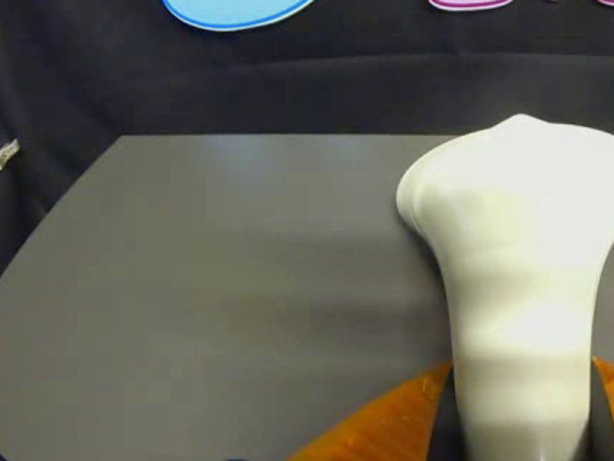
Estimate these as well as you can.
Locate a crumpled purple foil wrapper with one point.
I can't answer that: there isn't a crumpled purple foil wrapper in the photo.
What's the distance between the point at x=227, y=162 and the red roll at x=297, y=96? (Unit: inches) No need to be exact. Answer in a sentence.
I can't tell, because I don't see any red roll.
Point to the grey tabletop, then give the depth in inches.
x=213, y=320, 9 inches
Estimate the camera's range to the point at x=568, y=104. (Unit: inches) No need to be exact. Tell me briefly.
Depth: 22 inches.
